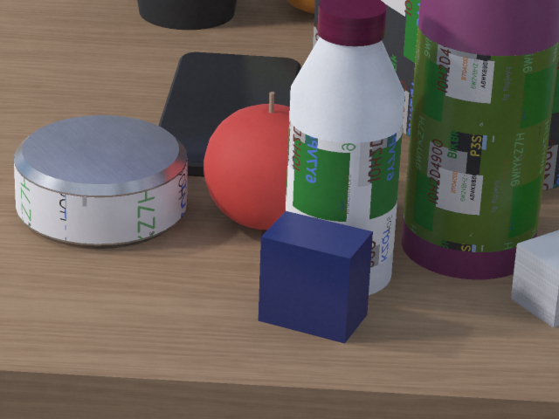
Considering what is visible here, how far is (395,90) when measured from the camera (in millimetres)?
777

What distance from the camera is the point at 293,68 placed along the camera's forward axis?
3.356ft

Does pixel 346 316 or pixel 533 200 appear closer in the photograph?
pixel 346 316

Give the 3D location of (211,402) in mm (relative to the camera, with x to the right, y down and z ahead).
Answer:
(-29, 83, 754)

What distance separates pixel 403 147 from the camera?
95.4cm

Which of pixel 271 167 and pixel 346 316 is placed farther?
pixel 271 167

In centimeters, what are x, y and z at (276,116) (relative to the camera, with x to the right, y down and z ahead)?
(-0.1, -4.5, 84.3)

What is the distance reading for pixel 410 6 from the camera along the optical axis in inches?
36.81

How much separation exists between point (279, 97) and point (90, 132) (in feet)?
0.483

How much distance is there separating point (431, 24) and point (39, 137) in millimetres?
211

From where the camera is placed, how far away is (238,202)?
0.839 metres

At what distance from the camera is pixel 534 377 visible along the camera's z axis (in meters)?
0.757

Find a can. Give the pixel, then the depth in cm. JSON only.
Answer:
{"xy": [100, 182], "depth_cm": 82.9}

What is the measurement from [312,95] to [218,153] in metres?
0.086

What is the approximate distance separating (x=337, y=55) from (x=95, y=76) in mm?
290

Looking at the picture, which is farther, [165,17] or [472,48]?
[165,17]

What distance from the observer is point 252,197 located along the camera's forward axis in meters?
0.834

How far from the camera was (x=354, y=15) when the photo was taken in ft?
2.491
